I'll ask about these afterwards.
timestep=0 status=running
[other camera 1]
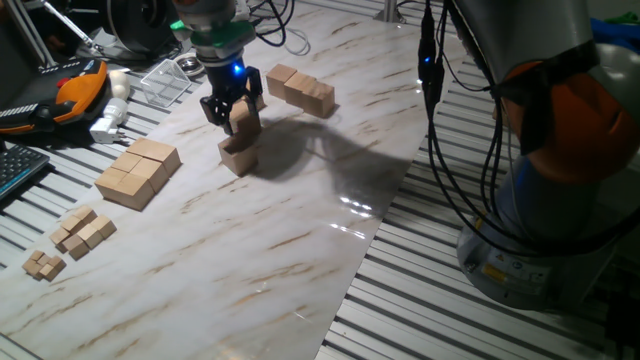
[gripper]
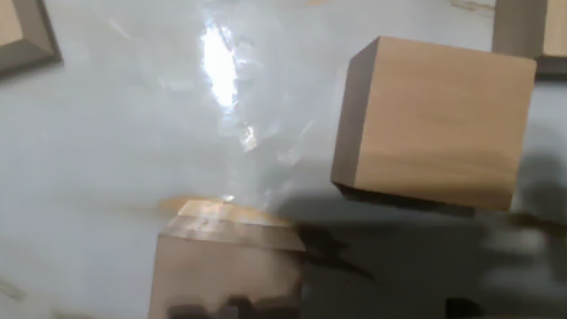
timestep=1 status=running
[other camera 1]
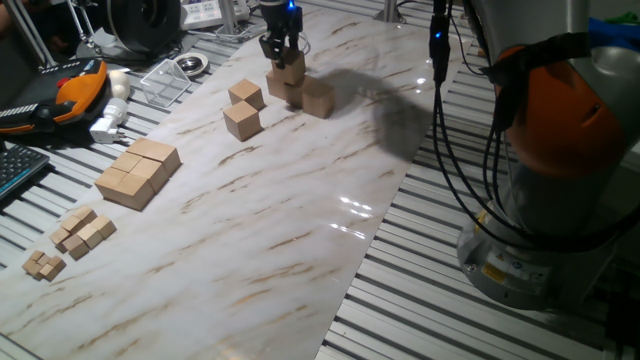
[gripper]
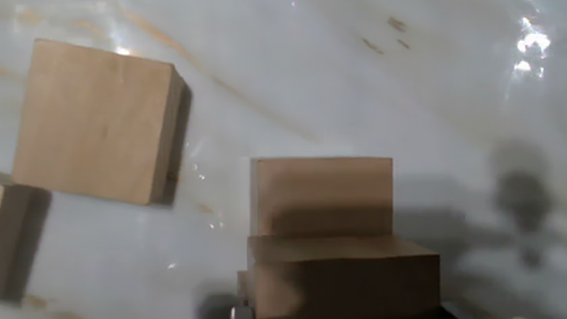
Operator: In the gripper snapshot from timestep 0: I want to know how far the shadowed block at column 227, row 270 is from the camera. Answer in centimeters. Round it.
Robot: about 23 cm
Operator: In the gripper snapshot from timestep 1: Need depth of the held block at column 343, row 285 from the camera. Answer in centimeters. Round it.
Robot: about 19 cm
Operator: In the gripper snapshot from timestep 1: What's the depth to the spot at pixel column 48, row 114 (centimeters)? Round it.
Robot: about 24 cm
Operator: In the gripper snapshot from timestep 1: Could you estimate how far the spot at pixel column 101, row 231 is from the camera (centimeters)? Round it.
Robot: about 30 cm
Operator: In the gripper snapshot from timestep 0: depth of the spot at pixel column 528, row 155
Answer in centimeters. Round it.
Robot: about 30 cm
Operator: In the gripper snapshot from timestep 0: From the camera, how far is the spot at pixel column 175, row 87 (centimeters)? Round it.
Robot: about 28 cm
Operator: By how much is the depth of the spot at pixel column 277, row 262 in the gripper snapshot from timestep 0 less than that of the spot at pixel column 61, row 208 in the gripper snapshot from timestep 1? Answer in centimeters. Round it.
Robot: 7 cm
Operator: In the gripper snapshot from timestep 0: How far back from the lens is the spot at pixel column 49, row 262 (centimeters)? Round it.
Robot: about 28 cm
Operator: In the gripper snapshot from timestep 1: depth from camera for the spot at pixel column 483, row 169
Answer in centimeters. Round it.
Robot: about 33 cm
